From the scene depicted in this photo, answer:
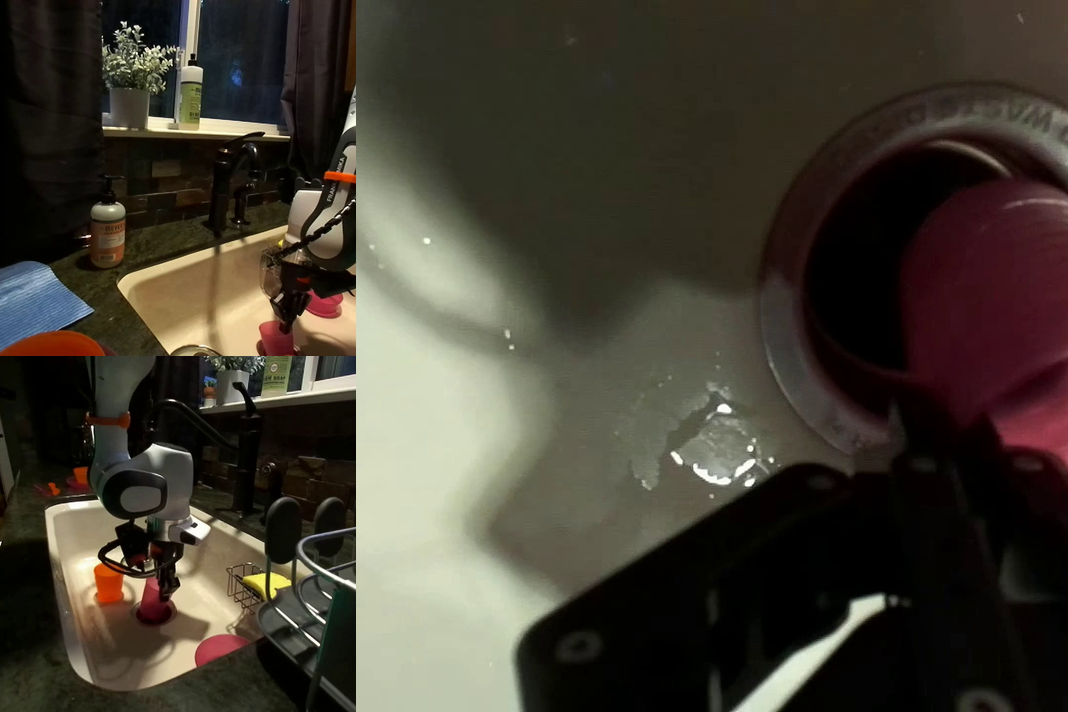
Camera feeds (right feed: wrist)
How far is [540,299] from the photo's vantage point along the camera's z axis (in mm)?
195

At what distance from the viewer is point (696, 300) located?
7.69 inches

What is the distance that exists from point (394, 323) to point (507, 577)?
8.0 centimetres

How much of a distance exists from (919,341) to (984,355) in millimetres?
26

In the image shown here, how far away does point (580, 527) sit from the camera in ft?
0.711

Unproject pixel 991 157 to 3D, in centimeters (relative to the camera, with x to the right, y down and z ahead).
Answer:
(7.3, -5.3, 18.4)

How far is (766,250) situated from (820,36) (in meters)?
0.054

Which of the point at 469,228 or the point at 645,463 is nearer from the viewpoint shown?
the point at 469,228

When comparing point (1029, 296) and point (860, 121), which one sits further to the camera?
point (860, 121)

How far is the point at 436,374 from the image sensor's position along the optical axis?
7.93 inches

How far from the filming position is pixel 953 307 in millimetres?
158

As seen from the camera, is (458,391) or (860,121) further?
(458,391)

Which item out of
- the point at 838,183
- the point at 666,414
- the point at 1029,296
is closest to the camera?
the point at 1029,296

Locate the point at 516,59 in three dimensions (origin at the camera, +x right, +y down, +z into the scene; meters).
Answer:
(-0.045, -0.069, 0.175)

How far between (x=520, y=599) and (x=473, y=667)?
0.027m

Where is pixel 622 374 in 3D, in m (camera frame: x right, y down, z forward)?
(-0.024, 0.005, 0.202)

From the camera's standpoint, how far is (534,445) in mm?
208

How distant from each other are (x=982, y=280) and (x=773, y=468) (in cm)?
8.6

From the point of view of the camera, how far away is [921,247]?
184 mm

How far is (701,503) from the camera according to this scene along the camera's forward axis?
0.706 feet

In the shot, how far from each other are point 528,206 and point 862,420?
0.107m

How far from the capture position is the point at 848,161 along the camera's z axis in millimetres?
183

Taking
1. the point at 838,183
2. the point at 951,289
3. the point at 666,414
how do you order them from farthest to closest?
the point at 666,414 > the point at 838,183 > the point at 951,289
